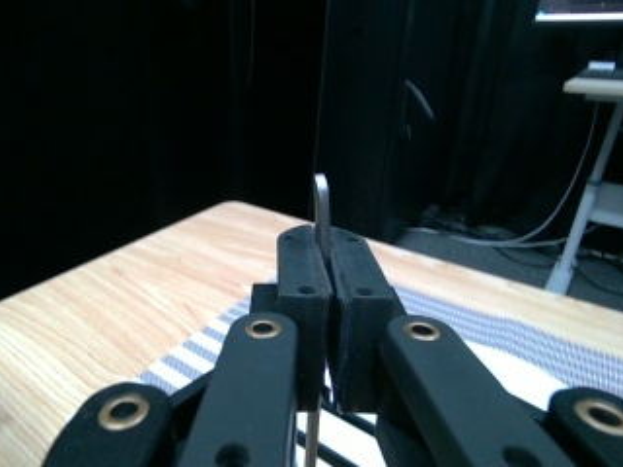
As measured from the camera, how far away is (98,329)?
370 mm

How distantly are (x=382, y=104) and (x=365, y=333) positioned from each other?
1.466 metres

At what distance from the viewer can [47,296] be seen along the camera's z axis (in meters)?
0.412

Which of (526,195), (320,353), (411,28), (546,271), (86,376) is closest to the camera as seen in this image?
(320,353)

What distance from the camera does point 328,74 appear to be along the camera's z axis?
56.53 inches

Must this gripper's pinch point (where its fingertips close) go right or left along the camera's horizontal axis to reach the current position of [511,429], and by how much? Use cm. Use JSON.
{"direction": "right", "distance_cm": 2.4}

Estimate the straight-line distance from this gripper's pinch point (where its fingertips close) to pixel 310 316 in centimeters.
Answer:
3.5

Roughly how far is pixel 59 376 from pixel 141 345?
6.6 cm

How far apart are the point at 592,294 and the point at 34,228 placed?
1.845 meters

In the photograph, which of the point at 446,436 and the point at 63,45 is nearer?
the point at 446,436

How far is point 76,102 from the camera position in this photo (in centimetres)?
113.3

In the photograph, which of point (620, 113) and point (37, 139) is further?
point (620, 113)

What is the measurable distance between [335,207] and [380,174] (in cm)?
21.1

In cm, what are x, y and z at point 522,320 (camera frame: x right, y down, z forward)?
(19.6, 8.1, 40.8)

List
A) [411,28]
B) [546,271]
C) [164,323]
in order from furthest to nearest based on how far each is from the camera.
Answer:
1. [546,271]
2. [411,28]
3. [164,323]

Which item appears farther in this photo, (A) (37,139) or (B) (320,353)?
(A) (37,139)

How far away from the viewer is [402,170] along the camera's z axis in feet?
5.411

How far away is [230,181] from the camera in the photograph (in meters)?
1.539

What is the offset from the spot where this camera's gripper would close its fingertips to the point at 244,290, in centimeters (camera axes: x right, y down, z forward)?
(-7.1, 5.1, 32.4)

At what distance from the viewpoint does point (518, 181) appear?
1887 millimetres

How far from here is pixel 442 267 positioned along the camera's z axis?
19.28 inches

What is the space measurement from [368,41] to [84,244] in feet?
3.671

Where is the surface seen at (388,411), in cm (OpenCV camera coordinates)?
(1.4, 3.2, 7.6)

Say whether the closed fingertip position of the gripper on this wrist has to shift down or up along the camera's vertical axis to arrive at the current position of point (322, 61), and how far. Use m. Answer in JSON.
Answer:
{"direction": "up", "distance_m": 0.565}

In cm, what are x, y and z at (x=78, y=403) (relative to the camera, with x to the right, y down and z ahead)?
(-17.1, 12.6, 29.7)

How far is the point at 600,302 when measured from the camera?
151.7 centimetres

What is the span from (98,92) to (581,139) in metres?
1.733
